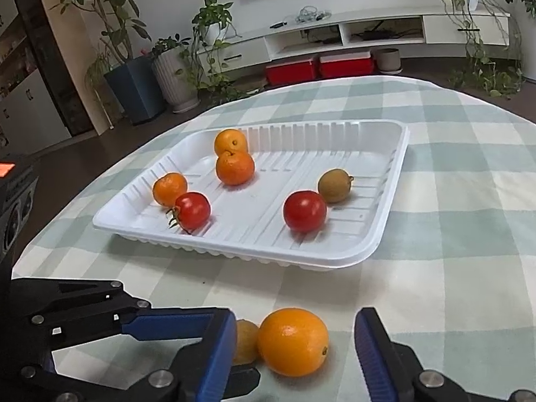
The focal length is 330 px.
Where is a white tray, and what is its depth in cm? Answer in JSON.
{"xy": [380, 231], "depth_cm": 18.4}
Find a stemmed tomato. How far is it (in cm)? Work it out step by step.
Pixel: (192, 210)
Edges: (182, 193), (201, 229)
Apparent size = sqrt((201 - 182)**2 + (229 - 193)**2) = 41 px
Real size ~ 3.5 cm
Distance from the camera = focal length * real size / apparent size = 330 * 3.5 / 41 = 28.2 cm
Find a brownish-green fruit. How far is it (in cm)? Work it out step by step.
Pixel: (335, 186)
Edges: (325, 172), (346, 199)
Apparent size = sqrt((346 - 325)**2 + (199 - 172)**2) = 34 px
Real size ~ 2.7 cm
Distance from the camera = focal length * real size / apparent size = 330 * 2.7 / 34 = 26.2 cm
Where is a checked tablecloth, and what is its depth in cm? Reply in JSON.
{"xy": [510, 290], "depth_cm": 16.2}
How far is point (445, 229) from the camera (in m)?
0.213
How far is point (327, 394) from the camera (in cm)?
15.1
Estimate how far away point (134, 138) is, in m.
2.162
